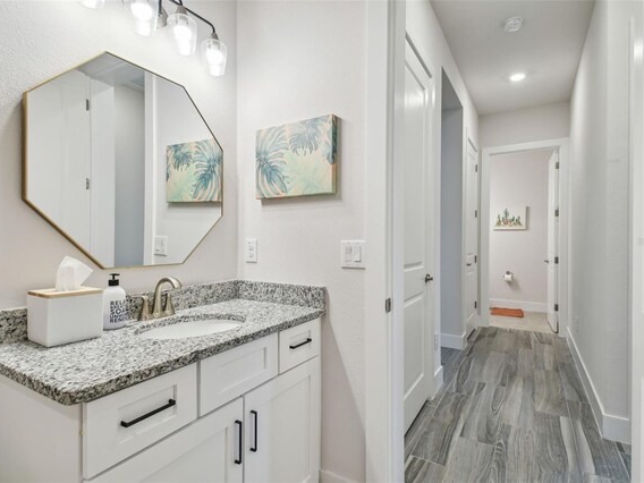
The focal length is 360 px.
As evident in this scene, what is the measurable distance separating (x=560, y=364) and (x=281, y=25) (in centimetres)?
354

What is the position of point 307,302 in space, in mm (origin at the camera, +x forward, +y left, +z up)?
(1590, 64, -269)

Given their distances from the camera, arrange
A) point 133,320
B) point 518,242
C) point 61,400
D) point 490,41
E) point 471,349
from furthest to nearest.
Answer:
1. point 518,242
2. point 471,349
3. point 490,41
4. point 133,320
5. point 61,400

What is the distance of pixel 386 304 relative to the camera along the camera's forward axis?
1.42m

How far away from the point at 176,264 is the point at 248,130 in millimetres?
760

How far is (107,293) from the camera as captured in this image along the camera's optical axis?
48.0 inches

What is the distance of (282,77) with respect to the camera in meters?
1.70

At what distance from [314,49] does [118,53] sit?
31.6 inches

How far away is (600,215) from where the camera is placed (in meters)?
2.26

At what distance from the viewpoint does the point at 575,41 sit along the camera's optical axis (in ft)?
9.79

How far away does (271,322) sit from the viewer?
1.30 metres

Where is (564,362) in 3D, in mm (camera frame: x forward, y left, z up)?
(3339, -2225, -1111)

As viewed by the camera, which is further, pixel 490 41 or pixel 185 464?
pixel 490 41

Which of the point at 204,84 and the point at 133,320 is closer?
the point at 133,320

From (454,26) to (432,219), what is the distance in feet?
5.06

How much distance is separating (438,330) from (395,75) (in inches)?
79.8

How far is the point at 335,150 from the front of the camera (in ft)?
5.02

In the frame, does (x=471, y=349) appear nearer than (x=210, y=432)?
No

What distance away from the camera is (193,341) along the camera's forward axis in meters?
1.06

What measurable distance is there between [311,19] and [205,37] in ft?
1.68

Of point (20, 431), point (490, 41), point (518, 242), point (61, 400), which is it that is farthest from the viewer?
point (518, 242)

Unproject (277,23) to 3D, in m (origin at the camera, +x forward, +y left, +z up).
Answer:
(1.73, 0.22, 1.06)

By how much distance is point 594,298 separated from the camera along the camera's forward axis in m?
2.44
